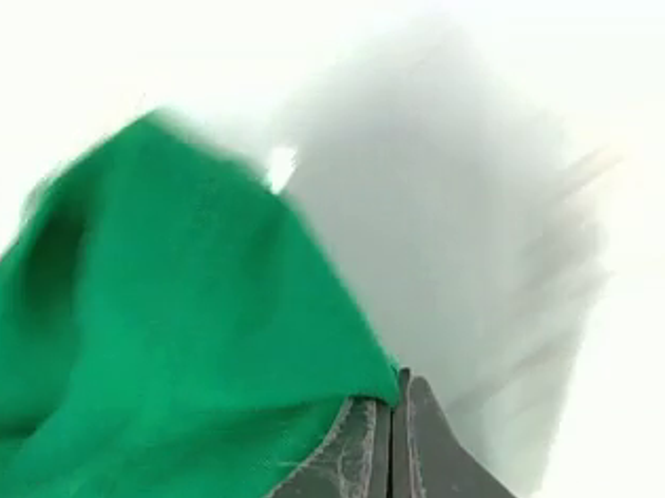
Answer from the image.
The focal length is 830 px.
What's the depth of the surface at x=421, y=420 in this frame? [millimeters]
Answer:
116
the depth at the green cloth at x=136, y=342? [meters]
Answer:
0.226
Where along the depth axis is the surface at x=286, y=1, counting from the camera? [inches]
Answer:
10.0
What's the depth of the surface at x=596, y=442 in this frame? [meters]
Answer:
0.241
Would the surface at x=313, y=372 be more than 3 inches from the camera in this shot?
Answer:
Yes.
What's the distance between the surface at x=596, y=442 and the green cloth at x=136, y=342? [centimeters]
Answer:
13.7
